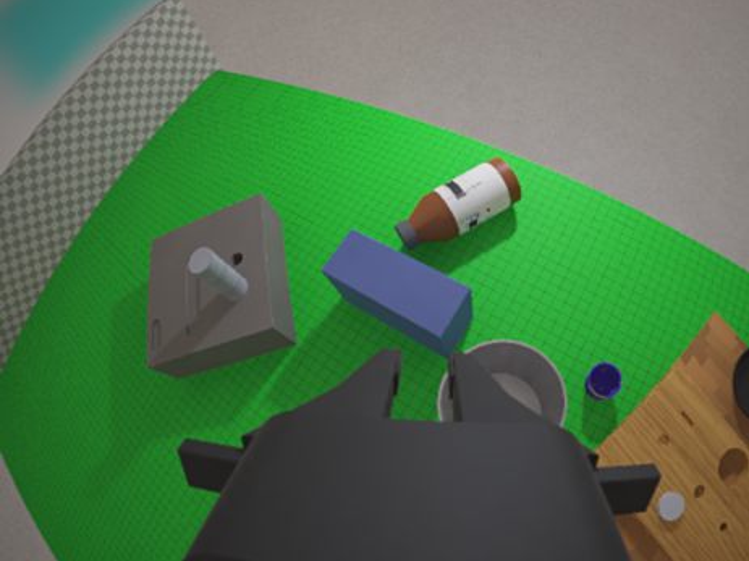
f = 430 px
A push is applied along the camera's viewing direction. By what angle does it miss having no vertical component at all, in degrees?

62°

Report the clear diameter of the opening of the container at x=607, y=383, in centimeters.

2.9 centimetres

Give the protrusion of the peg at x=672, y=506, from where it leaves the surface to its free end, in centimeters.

0.6 centimetres

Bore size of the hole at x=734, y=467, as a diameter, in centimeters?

3.8 centimetres

